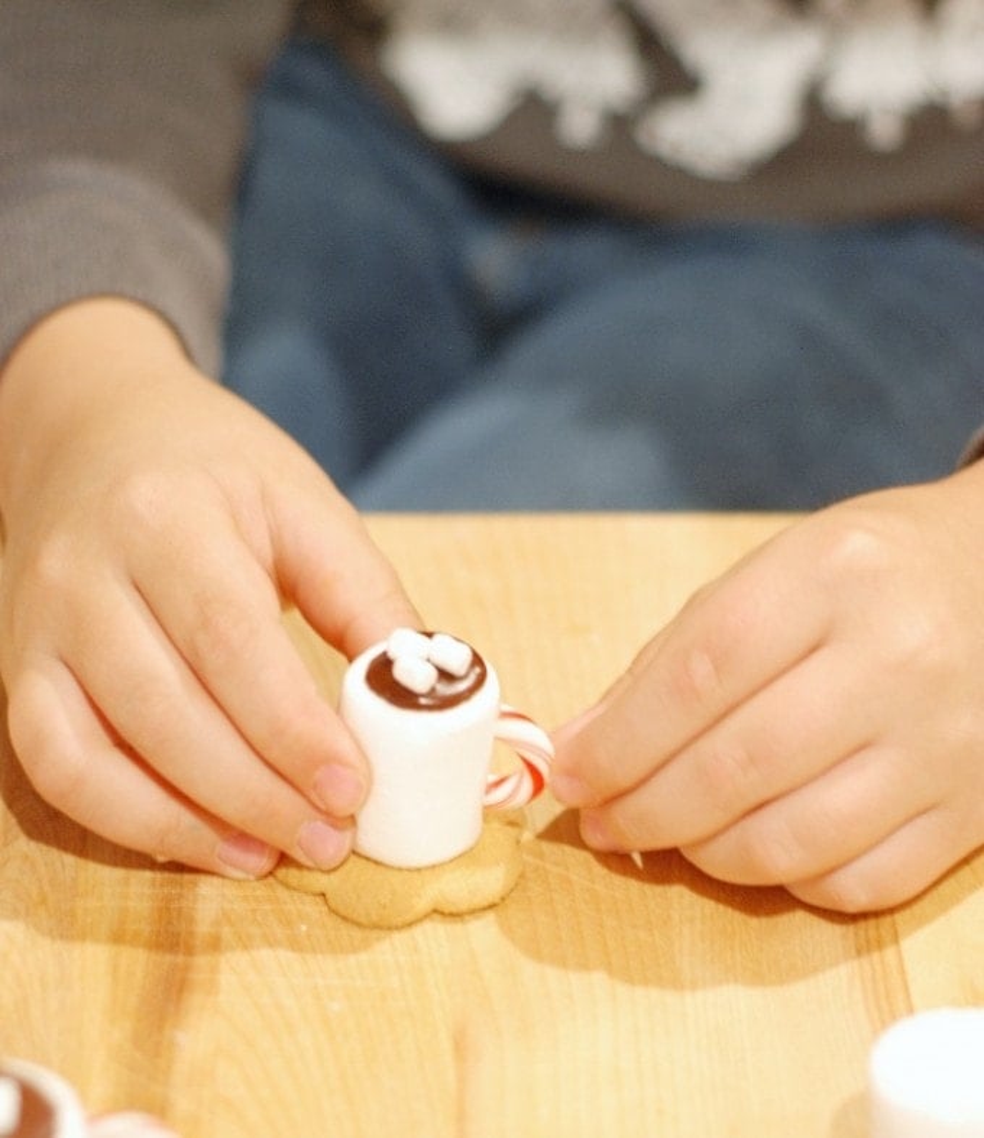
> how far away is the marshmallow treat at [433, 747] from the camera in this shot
0.467 metres
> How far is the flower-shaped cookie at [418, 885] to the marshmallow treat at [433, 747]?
0.033 metres
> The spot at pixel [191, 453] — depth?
0.517 metres
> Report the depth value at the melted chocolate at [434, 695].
0.468 metres
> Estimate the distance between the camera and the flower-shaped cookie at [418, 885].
0.485 metres
